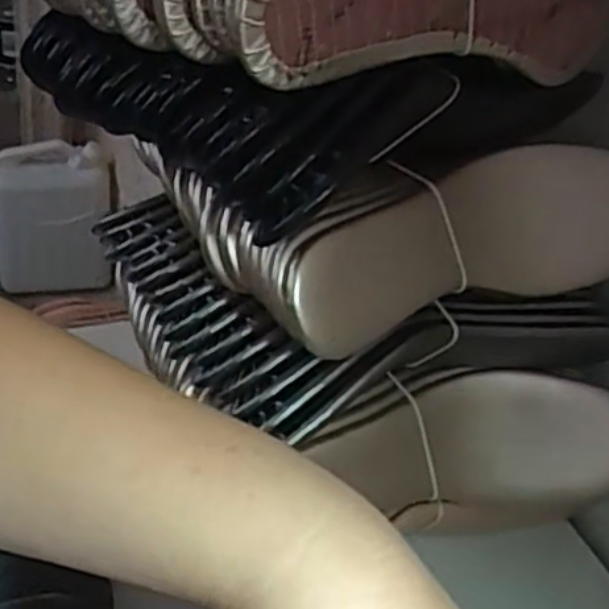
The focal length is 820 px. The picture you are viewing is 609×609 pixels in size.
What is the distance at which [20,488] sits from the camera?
23.4cm

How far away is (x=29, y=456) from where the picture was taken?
23.2cm

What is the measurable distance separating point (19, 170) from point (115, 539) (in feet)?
5.642

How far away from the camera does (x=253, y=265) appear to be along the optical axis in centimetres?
35.7

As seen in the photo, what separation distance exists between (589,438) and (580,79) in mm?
193

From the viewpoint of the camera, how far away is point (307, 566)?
0.682 ft

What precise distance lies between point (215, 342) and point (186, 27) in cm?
15.8

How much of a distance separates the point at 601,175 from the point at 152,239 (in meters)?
0.240

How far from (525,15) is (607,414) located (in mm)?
235

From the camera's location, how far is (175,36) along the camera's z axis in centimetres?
29.7

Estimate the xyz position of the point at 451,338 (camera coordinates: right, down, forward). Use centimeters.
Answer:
(7.0, 1.6, 41.9)

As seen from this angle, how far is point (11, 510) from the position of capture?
0.238 m

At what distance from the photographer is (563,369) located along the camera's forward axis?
486 mm

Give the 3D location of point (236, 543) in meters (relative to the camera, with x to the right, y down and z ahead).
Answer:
(-0.018, 0.061, 0.213)

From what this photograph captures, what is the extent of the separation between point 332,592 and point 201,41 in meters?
0.199

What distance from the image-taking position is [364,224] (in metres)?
0.362

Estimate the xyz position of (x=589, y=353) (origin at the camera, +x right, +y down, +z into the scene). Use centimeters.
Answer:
(15.1, 2.5, 47.2)

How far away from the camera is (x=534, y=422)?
1.548ft
